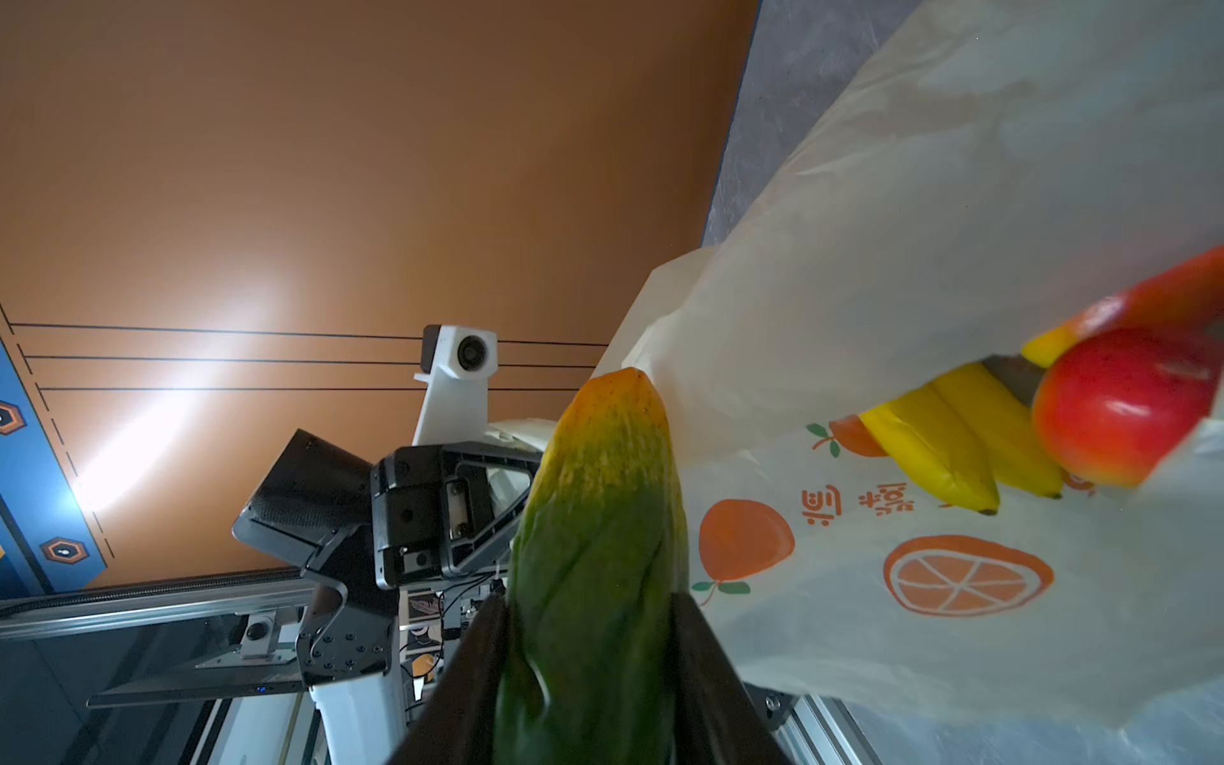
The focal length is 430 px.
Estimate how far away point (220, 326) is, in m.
0.504
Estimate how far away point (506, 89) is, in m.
0.476
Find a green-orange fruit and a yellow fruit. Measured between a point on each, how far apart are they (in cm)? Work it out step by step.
Green-orange fruit: pixel (601, 543), depth ≈ 8.3 cm
Yellow fruit: pixel (915, 426), depth ≈ 22.0 cm
Difference across the image ≈ 16.3 cm
Depth difference = 22.0 − 8.3 = 13.7 cm
Total distance = √(difference across the image² + depth difference²) = √(16.3² + 13.7²) = 21.3 cm
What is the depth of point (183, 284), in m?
0.477
